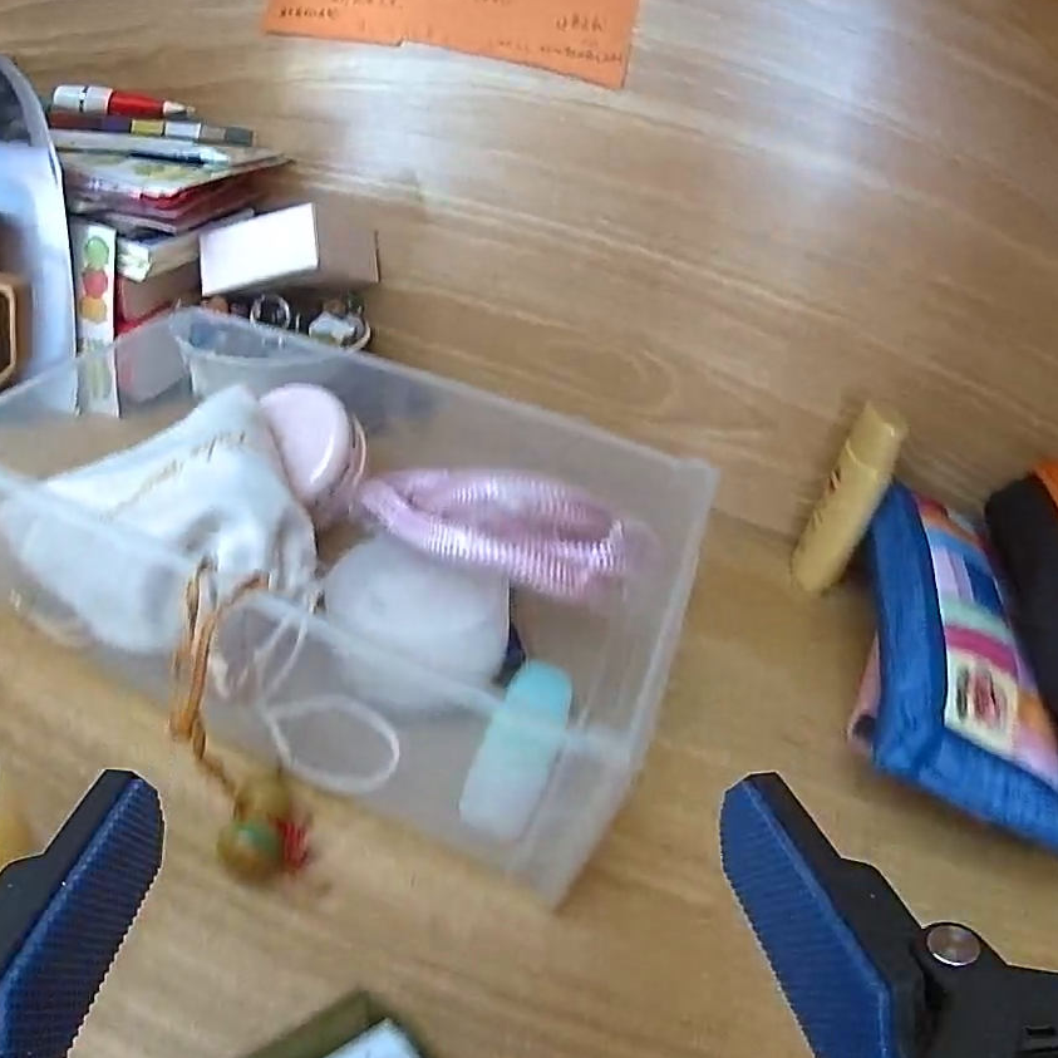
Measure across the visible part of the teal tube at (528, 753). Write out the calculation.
Actual span ≈ 1.9 cm
Opposite edges: (483, 734), (555, 765)
Span in the image = √((555 - 483)² + (765 - 734)²) = 78 px
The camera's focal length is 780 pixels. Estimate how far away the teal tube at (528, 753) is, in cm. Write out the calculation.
Distance = focal length × actual span / span in the image = 780 × 1.9 / 78 = 19.0 cm
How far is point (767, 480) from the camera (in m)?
0.40
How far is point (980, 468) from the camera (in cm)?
34.3
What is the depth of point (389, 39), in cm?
34.2
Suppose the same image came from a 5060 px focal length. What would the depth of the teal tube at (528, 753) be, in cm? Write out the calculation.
Distance = focal length × actual span / span in the image = 5060 × 1.9 / 78 = 123.3 cm
